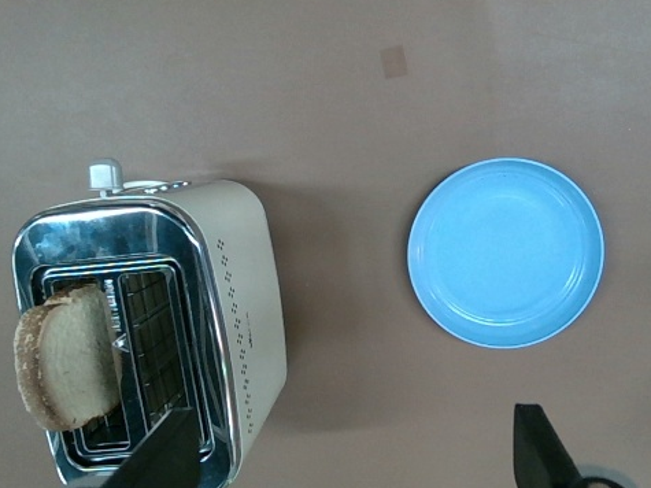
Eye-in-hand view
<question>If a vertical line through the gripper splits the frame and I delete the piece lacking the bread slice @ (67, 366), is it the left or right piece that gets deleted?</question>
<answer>right</answer>
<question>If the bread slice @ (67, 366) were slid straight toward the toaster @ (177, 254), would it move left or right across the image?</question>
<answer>right</answer>
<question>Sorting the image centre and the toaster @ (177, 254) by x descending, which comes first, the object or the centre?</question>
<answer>the centre</answer>
